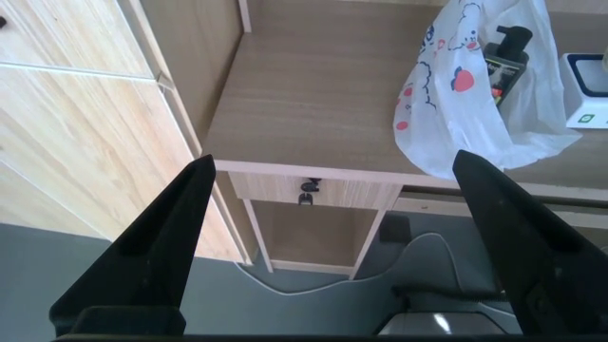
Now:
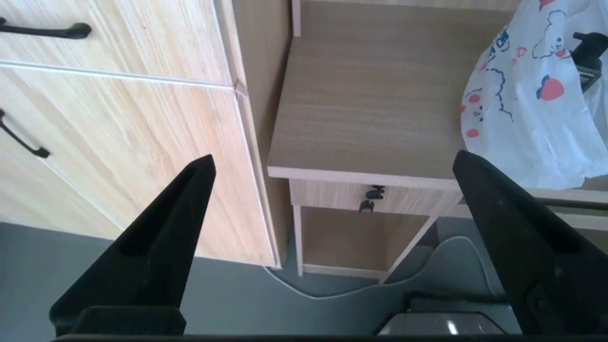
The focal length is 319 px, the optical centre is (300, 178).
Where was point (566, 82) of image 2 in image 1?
[476, 73]
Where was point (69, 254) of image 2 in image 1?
[44, 250]
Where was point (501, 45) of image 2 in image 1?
[429, 38]
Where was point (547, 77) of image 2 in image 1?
[459, 68]
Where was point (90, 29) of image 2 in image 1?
[5, 22]
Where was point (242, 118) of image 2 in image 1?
[173, 110]
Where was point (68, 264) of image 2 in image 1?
[42, 260]
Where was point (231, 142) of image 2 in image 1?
[168, 135]
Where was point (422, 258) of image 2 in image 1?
[393, 255]
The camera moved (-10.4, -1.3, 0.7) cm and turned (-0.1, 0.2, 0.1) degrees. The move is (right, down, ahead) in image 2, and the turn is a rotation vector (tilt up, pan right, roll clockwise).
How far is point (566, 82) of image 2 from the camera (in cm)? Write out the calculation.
Match in image 1: (476, 73)
Lens distortion: small
Without the rotation = (476, 73) rotated by (0.1, -0.2, -0.1) degrees = (474, 72)
Parallax in x = 474 - 566 = -92 px
Pixels from centre = 474 - 300 = 174 px
Depth = (focal length * move right - pixels from centre * move ahead) / parallax = (319 * (-10.4) - 174 * 0.7) / (-92) = (-3317.6 - 121.8) / (-92) = -3439.4 / (-92) = 37.4 cm
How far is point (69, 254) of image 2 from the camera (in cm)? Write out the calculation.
Match in image 1: (44, 250)
Lens distortion: small
Without the rotation = (44, 250) rotated by (0.1, -0.2, -0.1) degrees = (42, 250)
Parallax in x = 42 - 69 = -27 px
Pixels from centre = 42 - 300 = -258 px
Depth = (focal length * move right - pixels from centre * move ahead) / parallax = (319 * (-10.4) - (-258) * 0.7) / (-27) = (-3317.6 - (-180.6)) / (-27) = -3137 / (-27) = 116.2 cm
